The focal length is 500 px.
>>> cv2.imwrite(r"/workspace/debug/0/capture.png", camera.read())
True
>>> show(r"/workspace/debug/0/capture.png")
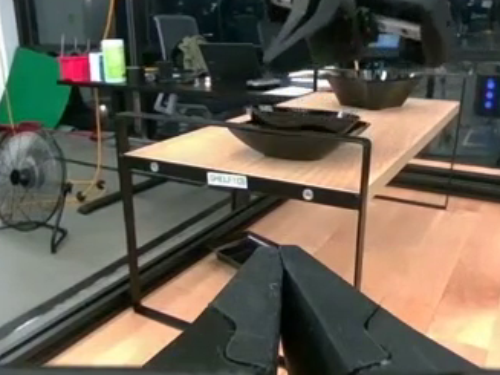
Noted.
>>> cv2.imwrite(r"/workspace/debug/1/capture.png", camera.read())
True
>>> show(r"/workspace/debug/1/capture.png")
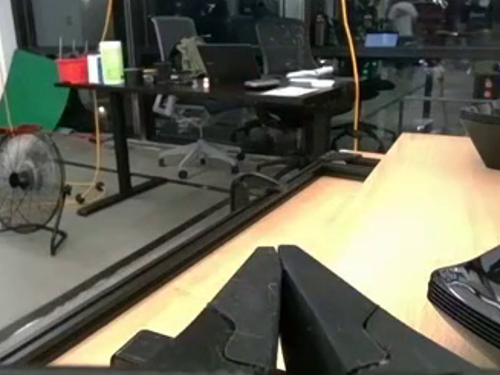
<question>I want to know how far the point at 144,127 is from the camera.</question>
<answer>Approximately 4.63 m</answer>
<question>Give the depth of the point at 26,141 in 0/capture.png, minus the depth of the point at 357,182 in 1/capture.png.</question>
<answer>1.98 m</answer>
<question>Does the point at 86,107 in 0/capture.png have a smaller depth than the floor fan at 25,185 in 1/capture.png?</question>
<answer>No</answer>
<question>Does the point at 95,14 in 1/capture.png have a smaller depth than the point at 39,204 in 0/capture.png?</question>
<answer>No</answer>
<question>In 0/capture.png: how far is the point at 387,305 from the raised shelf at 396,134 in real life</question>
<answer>Approximately 0.16 m</answer>
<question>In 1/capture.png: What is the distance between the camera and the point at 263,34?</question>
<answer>Approximately 3.31 m</answer>
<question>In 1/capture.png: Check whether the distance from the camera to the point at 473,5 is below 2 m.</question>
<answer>No</answer>
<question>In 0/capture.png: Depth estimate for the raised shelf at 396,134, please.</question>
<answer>Approximately 0.46 m</answer>
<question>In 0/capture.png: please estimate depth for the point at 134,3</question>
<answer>Approximately 3.94 m</answer>
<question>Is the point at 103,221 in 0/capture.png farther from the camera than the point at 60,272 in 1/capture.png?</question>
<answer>Yes</answer>
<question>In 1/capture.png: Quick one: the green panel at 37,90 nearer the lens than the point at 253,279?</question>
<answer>No</answer>
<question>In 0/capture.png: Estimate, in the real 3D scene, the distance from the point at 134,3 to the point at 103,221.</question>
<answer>Approximately 1.90 m</answer>
